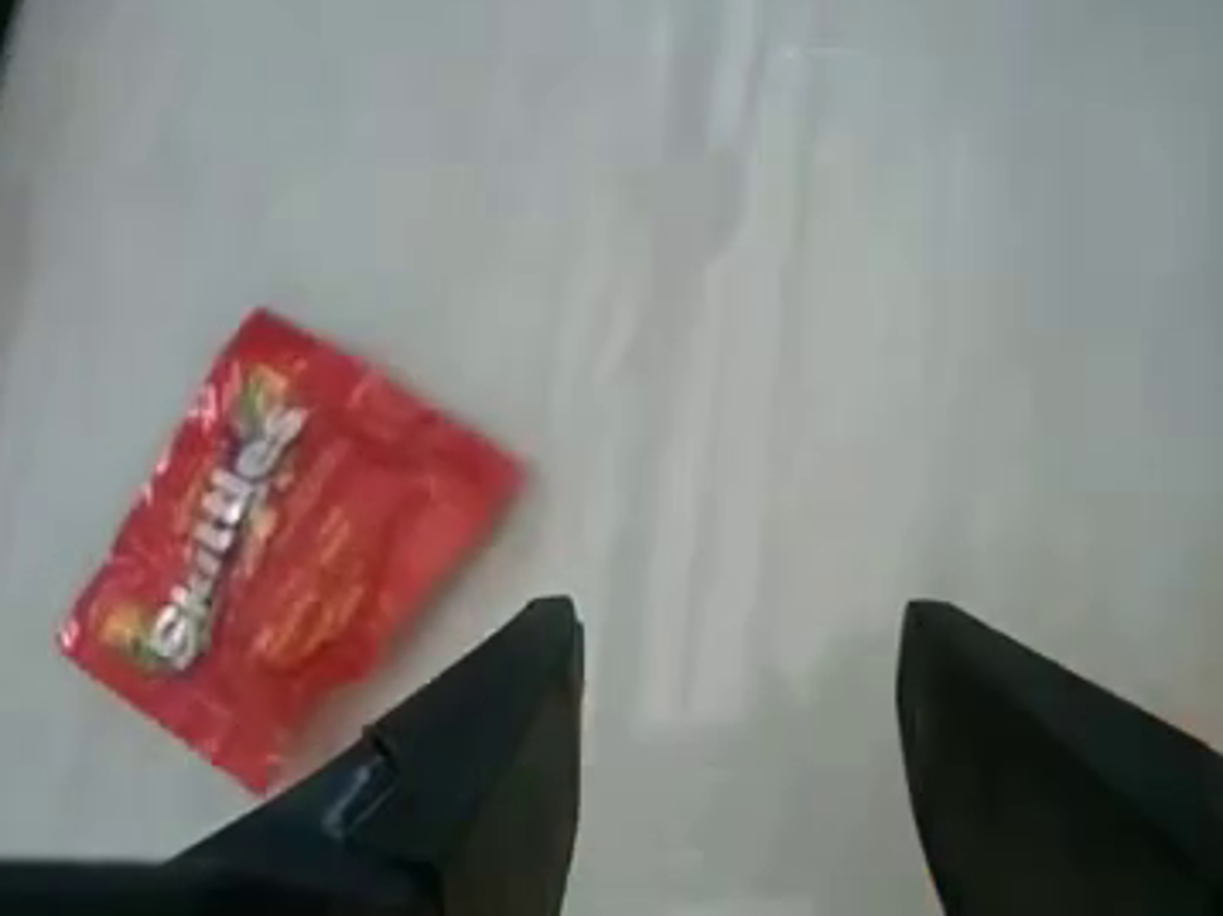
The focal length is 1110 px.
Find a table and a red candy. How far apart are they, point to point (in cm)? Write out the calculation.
Table: at (937, 281), depth ≈ 21.1 cm
Red candy: at (288, 541), depth ≈ 22.0 cm
Difference across the image ≈ 13.6 cm
Depth difference = 22.0 − 21.1 = 0.9 cm
Straight-line distance = √(difference across the image² + depth difference²) = √(13.6² + 0.9²) = 13.6 cm
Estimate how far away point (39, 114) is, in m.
0.275
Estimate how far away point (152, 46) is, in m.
0.271
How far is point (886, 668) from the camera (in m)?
0.199
